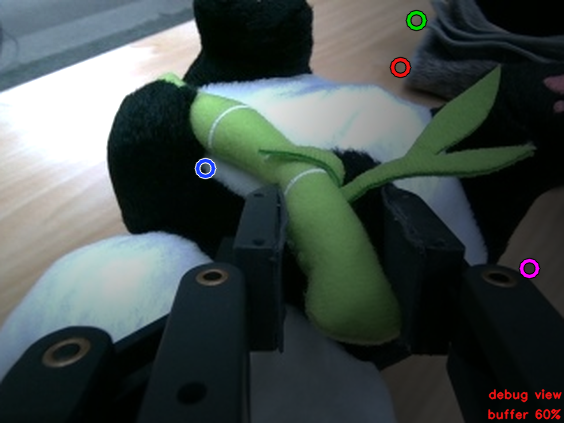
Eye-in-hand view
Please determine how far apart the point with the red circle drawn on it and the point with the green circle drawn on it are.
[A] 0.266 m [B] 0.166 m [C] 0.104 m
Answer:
C
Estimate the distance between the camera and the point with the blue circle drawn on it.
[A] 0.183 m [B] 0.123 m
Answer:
B
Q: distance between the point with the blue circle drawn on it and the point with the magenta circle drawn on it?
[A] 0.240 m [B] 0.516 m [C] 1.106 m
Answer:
A
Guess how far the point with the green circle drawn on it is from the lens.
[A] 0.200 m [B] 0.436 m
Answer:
B
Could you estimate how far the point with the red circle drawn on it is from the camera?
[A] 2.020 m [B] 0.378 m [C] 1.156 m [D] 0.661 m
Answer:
B
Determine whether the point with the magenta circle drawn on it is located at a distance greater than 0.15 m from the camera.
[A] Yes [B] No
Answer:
A
